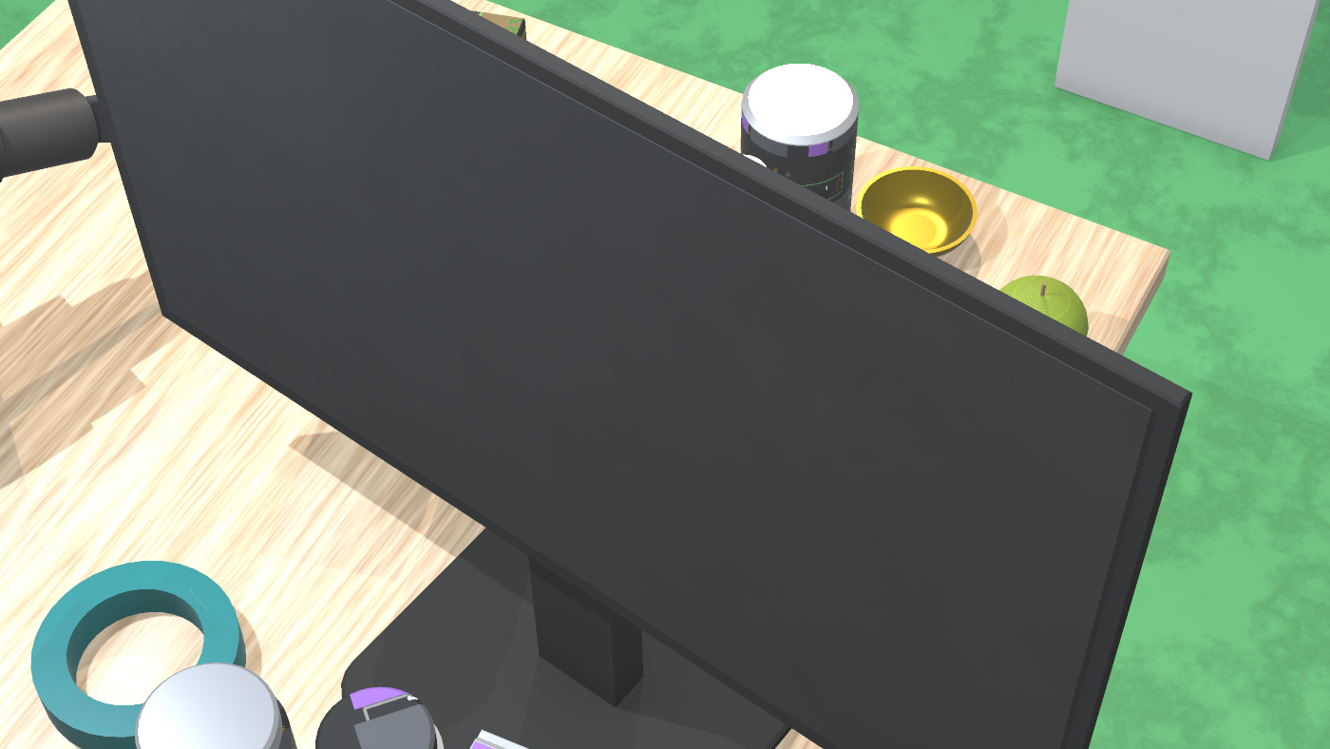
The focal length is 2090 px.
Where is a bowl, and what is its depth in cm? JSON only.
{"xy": [920, 207], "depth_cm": 140.3}
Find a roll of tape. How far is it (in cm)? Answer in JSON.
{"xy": [108, 607], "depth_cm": 119.5}
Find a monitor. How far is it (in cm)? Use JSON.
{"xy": [638, 392], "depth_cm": 89.6}
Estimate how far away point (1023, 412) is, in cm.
73.4
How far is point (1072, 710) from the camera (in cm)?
84.0
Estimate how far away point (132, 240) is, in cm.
139.7
